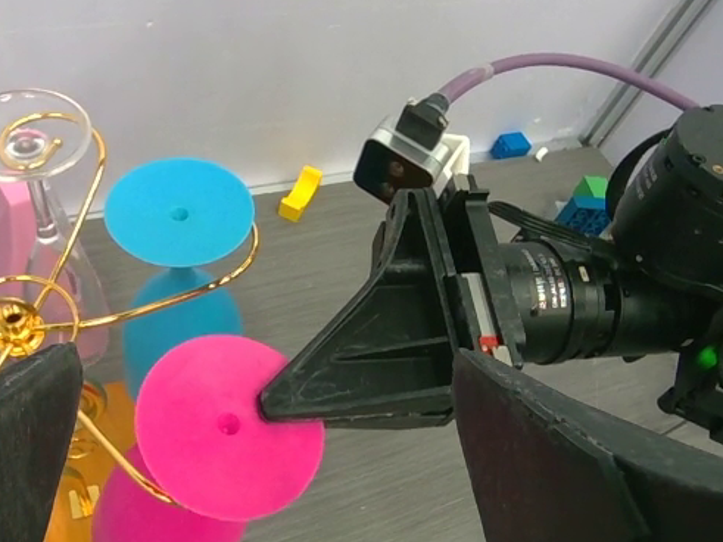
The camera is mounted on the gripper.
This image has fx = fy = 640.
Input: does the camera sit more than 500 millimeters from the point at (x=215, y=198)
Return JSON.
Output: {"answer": false}
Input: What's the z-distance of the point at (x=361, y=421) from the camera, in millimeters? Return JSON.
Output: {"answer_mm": 268}
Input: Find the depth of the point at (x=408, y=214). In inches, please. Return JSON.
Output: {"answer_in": 11.7}
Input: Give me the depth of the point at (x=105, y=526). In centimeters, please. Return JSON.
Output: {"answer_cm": 31.0}
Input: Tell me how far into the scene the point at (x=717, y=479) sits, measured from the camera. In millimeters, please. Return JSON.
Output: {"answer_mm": 77}
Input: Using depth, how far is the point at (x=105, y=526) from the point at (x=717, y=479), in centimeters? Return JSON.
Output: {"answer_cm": 30.9}
